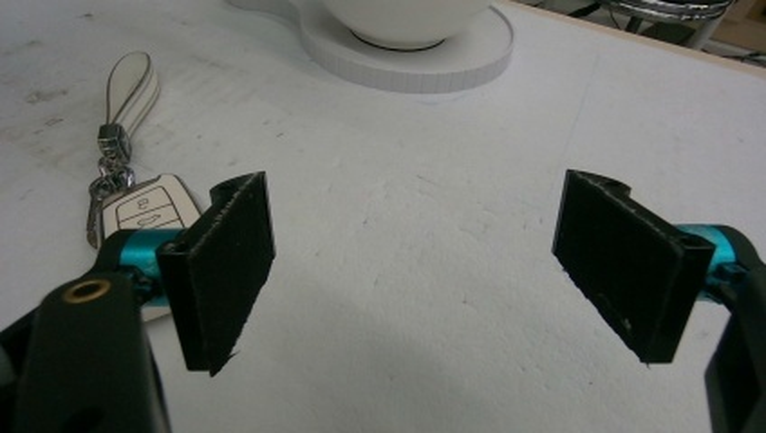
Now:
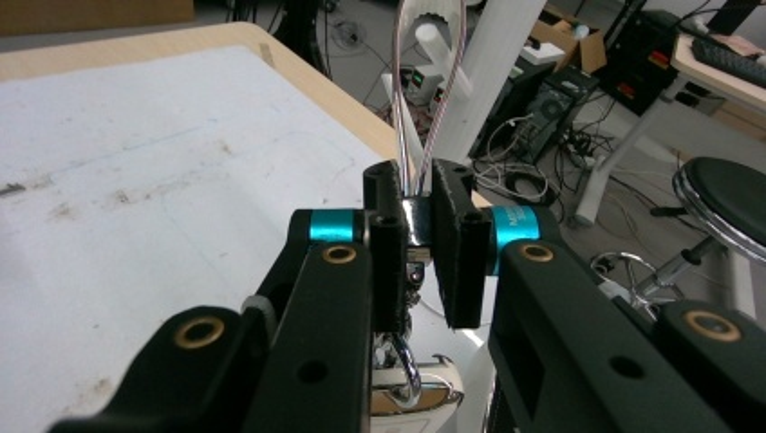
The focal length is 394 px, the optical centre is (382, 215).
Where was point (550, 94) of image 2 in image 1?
out of view
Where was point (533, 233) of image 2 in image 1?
on the gripper
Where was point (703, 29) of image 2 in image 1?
out of view
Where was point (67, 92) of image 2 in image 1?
out of view
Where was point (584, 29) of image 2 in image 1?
out of view
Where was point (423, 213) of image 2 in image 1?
moved
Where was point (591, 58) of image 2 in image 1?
out of view
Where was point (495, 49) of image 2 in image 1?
out of view
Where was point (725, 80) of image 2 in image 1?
out of view
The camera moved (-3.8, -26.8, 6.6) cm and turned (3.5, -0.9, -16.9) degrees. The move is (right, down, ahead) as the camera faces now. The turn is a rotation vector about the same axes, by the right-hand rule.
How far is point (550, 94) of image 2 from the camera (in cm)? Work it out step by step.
Same point in image 1: out of view, so can't triangulate
Depth ≈ 147.4 cm
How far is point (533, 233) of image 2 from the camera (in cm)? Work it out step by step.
Same point in image 1: it moves with the camera, so can't triangulate
Depth ≈ 8.9 cm
